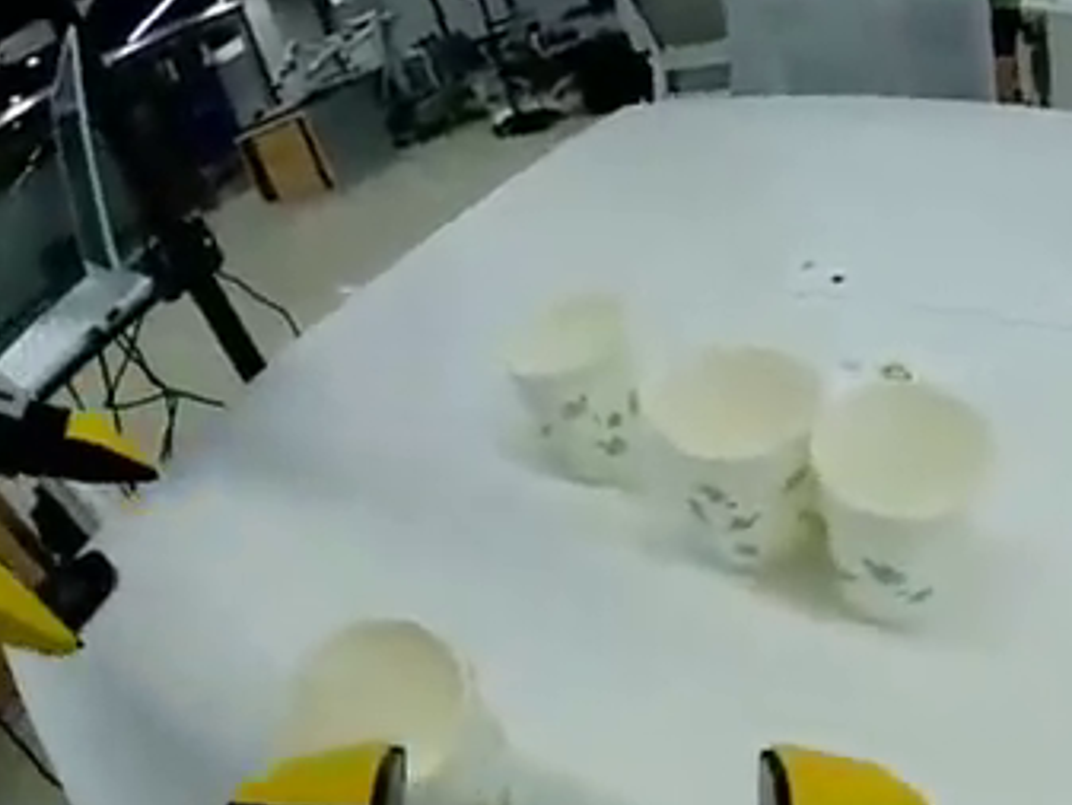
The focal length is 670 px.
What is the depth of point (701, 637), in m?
0.284
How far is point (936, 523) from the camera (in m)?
0.207
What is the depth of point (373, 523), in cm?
40.2
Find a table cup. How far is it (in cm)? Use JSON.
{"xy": [567, 367], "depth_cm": 32.9}
